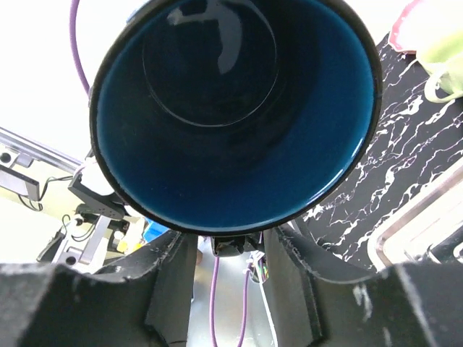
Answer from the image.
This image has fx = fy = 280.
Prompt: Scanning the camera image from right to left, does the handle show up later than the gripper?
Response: No.

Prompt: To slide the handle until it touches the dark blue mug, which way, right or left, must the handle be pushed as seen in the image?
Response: Left.

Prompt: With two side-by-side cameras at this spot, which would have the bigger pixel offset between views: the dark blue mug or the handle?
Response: The dark blue mug.

